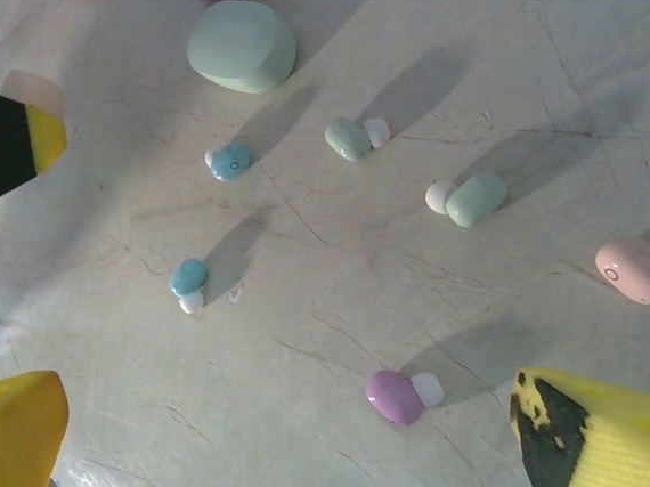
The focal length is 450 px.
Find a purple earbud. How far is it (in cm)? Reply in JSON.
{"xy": [393, 397], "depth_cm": 16.2}
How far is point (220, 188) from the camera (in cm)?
24.1
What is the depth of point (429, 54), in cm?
18.9
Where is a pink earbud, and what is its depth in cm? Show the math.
Location: (627, 272)
Endpoints: (622, 238), (622, 293)
Size in the image = 293 − 238 = 55 px
Physical size ≈ 1.7 cm
Distance from the camera = focal length × physical size / size in the image = 450 × 1.7 / 55 = 13.9 cm
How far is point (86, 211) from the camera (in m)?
0.303
